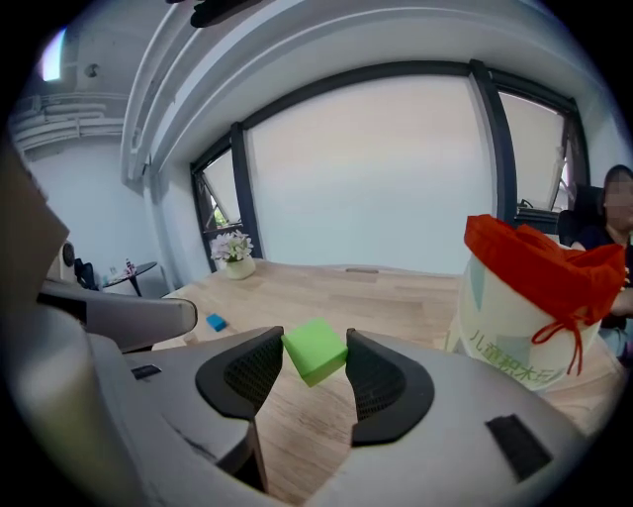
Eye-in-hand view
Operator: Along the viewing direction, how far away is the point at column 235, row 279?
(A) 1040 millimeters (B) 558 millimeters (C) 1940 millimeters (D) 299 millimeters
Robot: (B) 558 millimeters
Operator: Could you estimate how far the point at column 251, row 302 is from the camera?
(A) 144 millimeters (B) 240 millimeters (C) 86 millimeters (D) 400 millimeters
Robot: (D) 400 millimeters
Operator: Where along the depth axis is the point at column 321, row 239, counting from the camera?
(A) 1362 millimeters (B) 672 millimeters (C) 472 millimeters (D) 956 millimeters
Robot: (D) 956 millimeters
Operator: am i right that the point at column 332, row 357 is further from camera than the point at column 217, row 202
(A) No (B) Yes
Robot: (A) No
